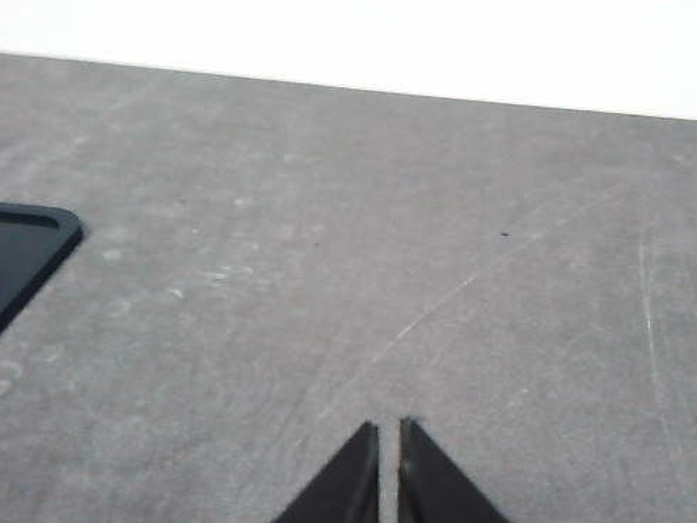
Comparing the point at column 552, row 267 with the point at column 146, row 39, the object at greater depth is the point at column 146, row 39.
Comparing the point at column 37, row 305 with the point at column 633, row 267, the object at greater depth is the point at column 633, row 267.
Comparing the point at column 459, row 507 with the point at column 84, row 345, the object at greater depth is the point at column 84, row 345.
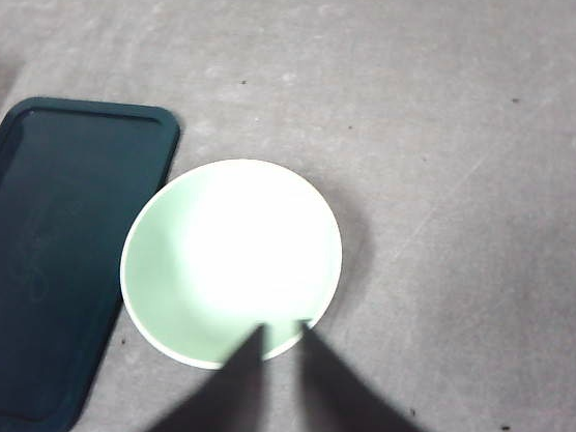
Comparing the point at column 360, row 141 with the point at column 200, row 339, the object at greater depth is the point at column 360, row 141.
